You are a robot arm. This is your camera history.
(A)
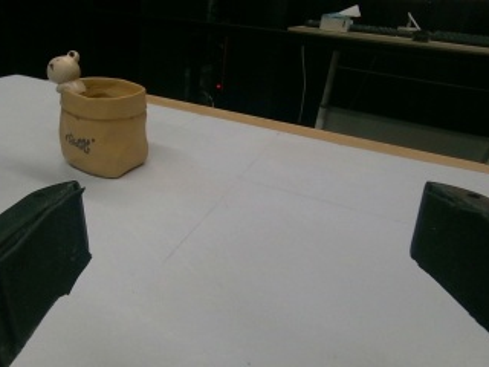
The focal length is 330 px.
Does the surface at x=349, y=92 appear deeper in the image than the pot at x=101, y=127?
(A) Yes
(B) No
A
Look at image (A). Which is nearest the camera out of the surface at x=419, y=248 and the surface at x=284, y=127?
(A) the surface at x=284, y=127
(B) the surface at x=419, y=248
B
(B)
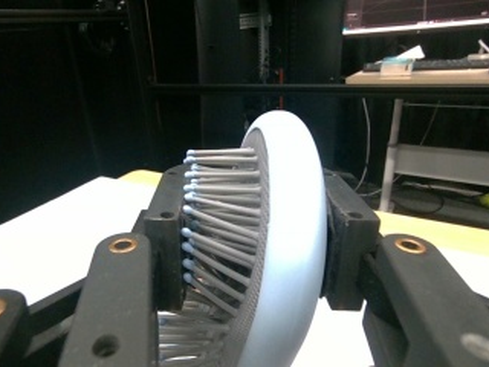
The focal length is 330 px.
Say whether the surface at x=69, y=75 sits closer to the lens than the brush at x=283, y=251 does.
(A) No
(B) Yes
A
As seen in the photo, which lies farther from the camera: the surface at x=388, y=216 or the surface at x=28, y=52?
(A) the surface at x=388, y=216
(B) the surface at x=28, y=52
B
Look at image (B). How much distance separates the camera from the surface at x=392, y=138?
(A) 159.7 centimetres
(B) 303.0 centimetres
A
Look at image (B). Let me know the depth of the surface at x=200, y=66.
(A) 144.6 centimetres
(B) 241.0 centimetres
A
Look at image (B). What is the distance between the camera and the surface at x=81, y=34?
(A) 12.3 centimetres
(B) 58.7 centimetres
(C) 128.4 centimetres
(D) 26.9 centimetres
C
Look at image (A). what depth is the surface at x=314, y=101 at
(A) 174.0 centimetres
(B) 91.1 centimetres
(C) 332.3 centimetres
A
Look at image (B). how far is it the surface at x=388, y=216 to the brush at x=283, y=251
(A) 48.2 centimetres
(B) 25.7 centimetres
A
